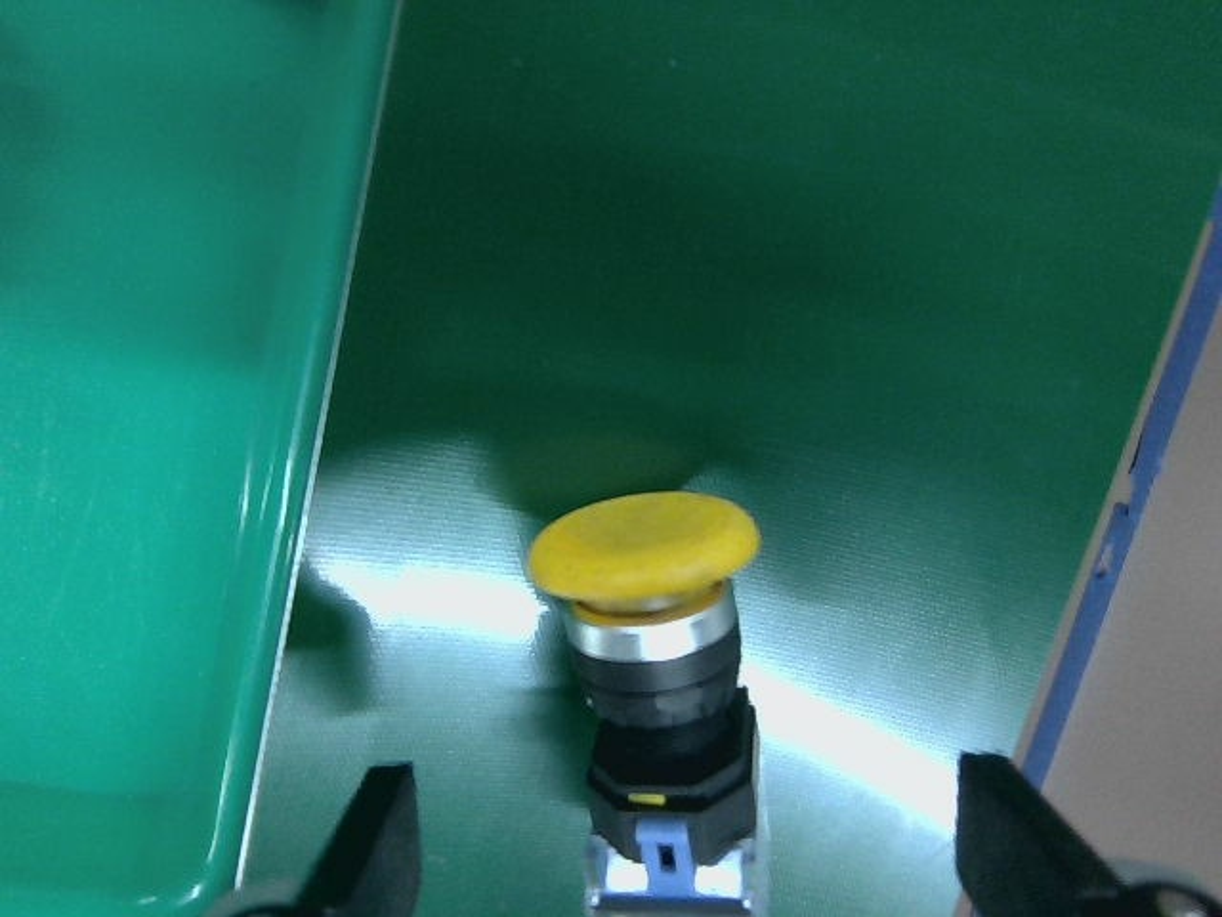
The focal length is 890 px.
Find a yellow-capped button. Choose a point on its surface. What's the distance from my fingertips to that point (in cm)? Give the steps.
Where the fingertips would meet: at (680, 780), depth ≈ 16.0 cm
Yellow-capped button: at (621, 553), depth ≈ 15.1 cm
Forward = object depth − fingertip depth = 15.1 − 16.0 = -0.9 cm
Right of the fingertips ≈ -1.1 cm
Down from the fingertips ≈ -4.2 cm
Distance = √(forward² + right² + down²) = √((-0.9)² + (-1.1)² + (-4.2)²) = 4.4 cm
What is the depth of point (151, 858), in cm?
21.9
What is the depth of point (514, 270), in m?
0.15
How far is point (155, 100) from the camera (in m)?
0.19
